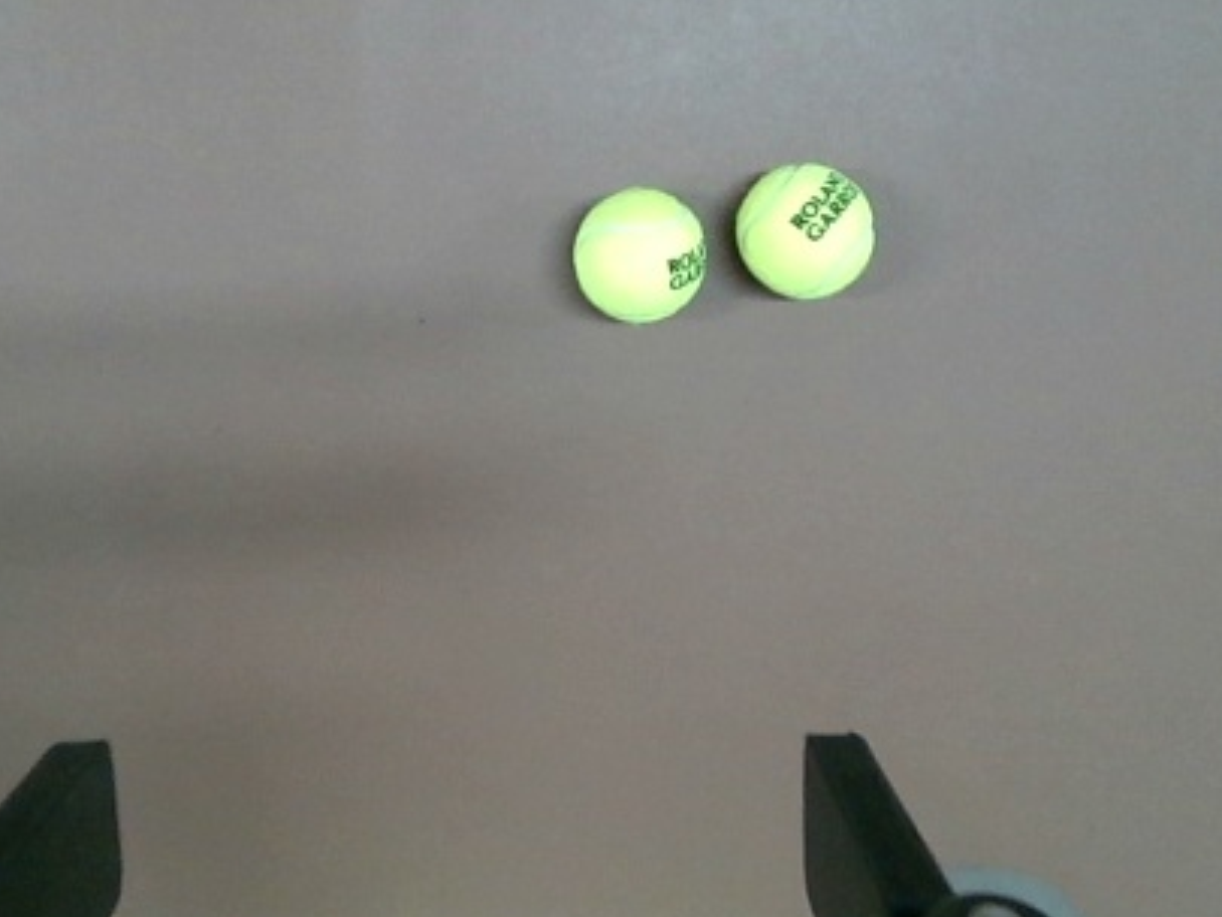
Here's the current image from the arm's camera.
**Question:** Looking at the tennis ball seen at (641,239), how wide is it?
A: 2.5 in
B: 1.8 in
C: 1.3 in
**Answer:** A

